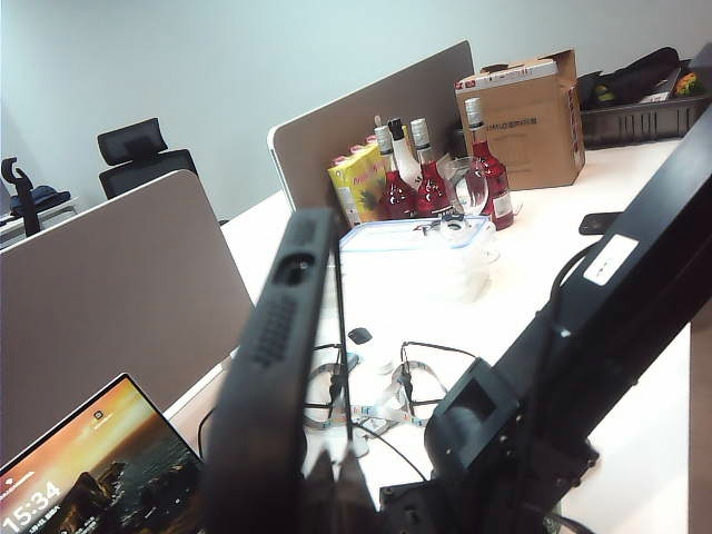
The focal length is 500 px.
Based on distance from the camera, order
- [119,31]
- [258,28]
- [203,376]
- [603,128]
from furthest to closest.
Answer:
[119,31], [258,28], [603,128], [203,376]

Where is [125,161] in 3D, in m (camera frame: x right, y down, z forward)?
(-1.161, -0.515, 2.450)

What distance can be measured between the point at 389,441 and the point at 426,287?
1.059 ft

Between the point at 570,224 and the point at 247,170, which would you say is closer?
the point at 570,224

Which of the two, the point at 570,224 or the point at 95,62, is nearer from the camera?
the point at 570,224

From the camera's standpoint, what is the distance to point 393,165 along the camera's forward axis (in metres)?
1.091

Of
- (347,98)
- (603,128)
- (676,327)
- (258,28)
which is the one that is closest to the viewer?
(676,327)

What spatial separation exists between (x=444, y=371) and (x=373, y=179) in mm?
550

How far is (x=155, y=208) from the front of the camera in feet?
2.554

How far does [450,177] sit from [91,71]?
3225mm

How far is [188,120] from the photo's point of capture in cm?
317.5

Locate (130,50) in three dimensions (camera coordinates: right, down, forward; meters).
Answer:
(-1.436, -1.332, 3.103)

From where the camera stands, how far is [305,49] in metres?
2.515

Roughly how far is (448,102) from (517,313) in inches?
40.39

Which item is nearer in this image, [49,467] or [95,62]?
[49,467]

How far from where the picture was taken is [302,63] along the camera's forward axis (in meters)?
2.566

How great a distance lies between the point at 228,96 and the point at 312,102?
58.0cm

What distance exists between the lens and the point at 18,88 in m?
3.819

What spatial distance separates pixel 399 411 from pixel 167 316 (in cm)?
39.5

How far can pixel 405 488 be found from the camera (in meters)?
0.278

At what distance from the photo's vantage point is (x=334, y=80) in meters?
2.529

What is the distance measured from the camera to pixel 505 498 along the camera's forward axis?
22.0 centimetres

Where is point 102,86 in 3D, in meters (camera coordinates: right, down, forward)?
(-1.751, -1.215, 3.384)
